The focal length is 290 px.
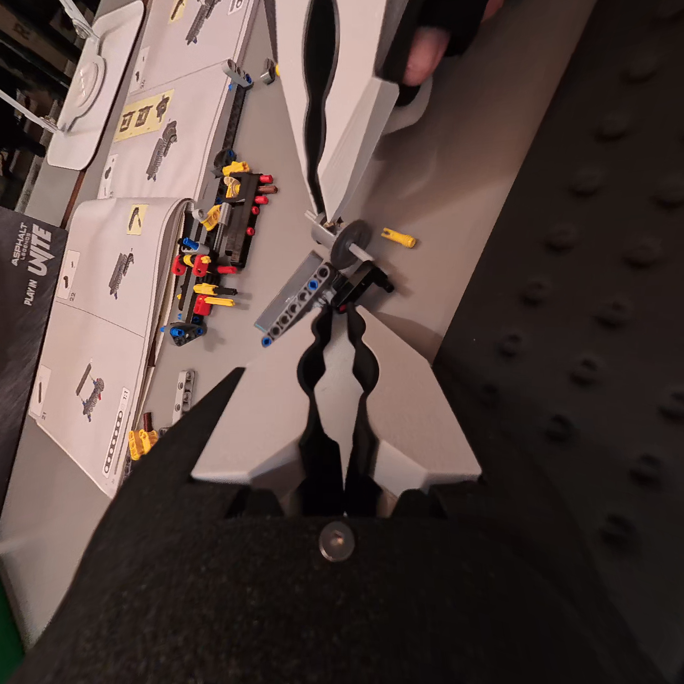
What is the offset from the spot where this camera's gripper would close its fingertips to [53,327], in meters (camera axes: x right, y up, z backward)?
(-0.318, 0.002, -0.164)

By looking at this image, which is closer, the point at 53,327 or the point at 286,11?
the point at 286,11

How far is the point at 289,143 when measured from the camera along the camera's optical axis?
210mm

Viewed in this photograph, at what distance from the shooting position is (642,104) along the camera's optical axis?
0.10 m

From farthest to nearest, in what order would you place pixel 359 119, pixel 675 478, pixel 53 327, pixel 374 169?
1. pixel 53 327
2. pixel 374 169
3. pixel 359 119
4. pixel 675 478

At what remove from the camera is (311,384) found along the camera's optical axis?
0.11m

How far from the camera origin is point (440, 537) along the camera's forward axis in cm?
5.0

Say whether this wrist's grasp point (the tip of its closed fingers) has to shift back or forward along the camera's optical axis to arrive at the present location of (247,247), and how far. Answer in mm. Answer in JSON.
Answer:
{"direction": "forward", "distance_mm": 58}

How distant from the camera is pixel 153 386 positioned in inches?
9.53

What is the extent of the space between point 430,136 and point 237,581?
0.20 m

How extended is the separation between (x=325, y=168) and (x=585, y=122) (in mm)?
102

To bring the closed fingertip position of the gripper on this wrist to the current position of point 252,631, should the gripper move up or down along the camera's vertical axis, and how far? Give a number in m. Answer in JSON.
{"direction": "down", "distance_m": 0.055}

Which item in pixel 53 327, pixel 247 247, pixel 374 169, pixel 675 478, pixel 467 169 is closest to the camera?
pixel 675 478

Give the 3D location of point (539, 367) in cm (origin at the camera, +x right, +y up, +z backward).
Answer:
(7.2, -0.9, -10.4)

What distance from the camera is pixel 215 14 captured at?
27.4 cm

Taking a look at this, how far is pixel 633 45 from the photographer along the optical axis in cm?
10.5

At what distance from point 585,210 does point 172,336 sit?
0.23m

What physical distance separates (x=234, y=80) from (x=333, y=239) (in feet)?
0.64

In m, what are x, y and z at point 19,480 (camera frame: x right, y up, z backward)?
(-0.369, -0.158, -0.328)

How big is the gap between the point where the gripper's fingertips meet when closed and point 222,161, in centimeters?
17.5

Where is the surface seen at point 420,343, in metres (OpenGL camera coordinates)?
(0.040, -0.001, -0.146)

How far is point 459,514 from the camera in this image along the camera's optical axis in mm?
57

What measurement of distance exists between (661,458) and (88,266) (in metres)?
0.44

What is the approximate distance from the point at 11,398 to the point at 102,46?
484 millimetres

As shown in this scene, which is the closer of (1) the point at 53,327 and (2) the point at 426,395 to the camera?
(2) the point at 426,395

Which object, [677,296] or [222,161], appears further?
[222,161]

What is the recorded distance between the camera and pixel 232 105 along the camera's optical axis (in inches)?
9.26
